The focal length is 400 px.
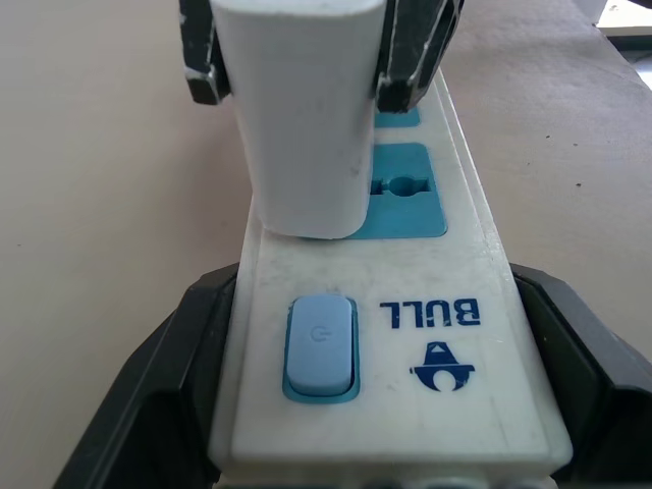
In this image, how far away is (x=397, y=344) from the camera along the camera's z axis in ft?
0.244

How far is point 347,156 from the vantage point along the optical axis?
0.227 feet

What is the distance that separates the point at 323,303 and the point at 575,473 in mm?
50

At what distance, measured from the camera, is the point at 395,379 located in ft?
0.231

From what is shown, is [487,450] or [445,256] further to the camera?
[445,256]

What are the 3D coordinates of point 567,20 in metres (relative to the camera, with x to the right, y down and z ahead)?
(0.137, -0.128, 0.226)

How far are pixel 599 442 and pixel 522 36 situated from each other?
0.225m

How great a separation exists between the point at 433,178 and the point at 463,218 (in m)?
0.014

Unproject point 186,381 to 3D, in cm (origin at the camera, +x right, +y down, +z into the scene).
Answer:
(-2.1, 2.0, 6.0)

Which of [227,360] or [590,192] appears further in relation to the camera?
[590,192]

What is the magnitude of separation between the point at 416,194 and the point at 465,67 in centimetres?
13.8

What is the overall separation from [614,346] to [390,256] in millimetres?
42

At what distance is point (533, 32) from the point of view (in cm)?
22.1

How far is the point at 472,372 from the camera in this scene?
0.231 feet

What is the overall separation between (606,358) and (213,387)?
0.208 feet

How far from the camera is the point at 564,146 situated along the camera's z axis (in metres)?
0.161

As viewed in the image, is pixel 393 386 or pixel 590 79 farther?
pixel 590 79

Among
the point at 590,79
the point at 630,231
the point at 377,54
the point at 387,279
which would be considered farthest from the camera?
the point at 590,79

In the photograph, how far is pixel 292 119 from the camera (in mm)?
61

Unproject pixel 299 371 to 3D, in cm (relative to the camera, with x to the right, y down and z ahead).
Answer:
(-0.5, 2.2, 6.9)

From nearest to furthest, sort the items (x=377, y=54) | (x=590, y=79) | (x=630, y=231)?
(x=377, y=54)
(x=630, y=231)
(x=590, y=79)

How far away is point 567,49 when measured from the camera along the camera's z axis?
206 millimetres

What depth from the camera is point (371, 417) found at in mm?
67
